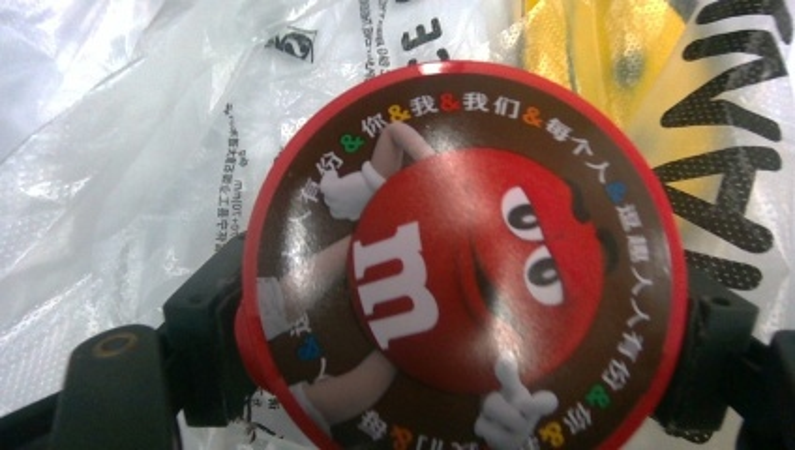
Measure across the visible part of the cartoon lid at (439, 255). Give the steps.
True size ≈ 5.8 cm
Edge pixels: (246, 255), (681, 255)
Apparent size = 681 − 246 = 435 px
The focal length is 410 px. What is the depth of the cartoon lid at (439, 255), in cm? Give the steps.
Distance = focal length × true size / apparent size = 410 × 5.8 / 435 = 5.5 cm
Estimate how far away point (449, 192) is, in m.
0.056
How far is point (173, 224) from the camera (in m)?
0.126
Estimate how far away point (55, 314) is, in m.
0.093
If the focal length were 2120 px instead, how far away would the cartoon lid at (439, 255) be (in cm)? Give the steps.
Distance = focal length × true size / apparent size = 2120 × 5.8 / 435 = 28.3 cm
